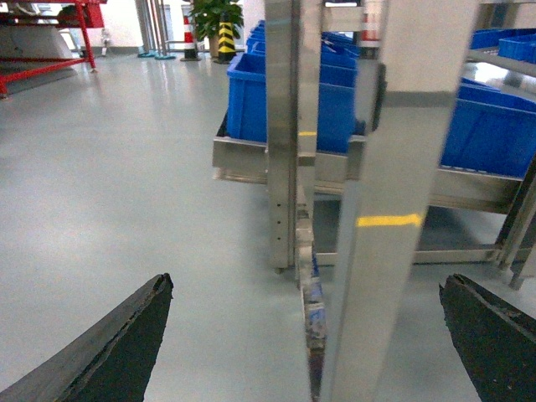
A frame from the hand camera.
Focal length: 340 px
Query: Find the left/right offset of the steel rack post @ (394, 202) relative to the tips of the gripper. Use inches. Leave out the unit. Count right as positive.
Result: 2.1
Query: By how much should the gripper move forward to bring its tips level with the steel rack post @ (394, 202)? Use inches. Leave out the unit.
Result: 3.1
